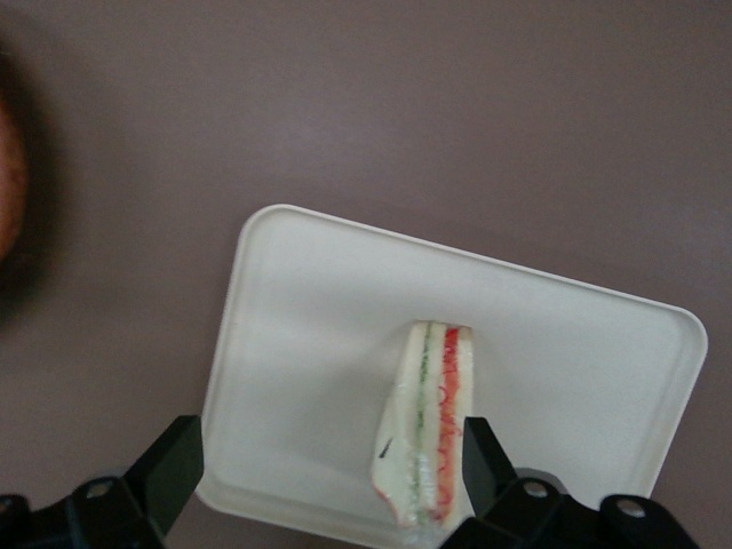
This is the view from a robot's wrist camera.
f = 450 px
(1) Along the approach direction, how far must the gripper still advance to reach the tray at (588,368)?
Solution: 18.7 centimeters
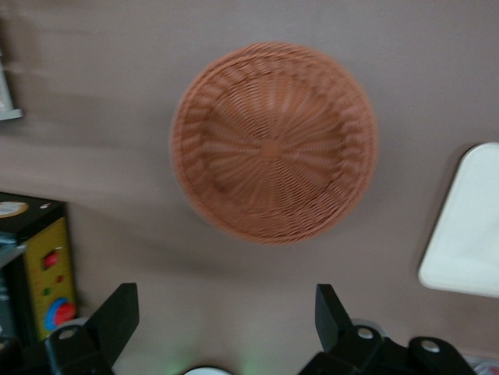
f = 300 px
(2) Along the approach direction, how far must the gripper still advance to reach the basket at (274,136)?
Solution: 32.3 centimeters
